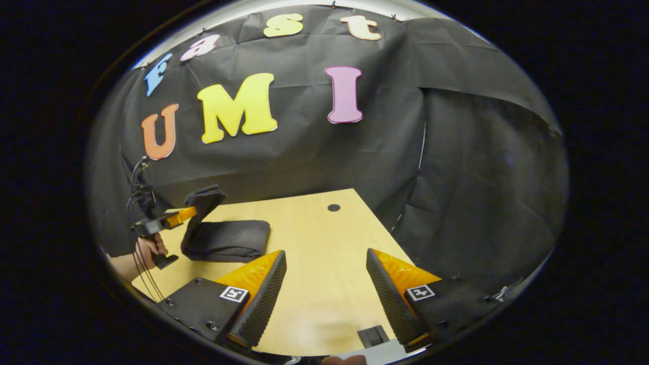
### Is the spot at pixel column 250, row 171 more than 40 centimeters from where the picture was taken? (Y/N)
Y.

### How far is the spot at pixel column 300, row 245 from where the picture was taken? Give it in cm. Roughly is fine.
50 centimeters.

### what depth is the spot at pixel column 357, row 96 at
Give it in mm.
610 millimeters.

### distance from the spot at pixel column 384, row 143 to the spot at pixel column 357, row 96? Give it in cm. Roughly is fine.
30 centimeters.

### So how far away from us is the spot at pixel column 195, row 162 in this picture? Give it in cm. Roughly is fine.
57 centimeters.

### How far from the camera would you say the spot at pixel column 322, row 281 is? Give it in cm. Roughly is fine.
37 centimeters.

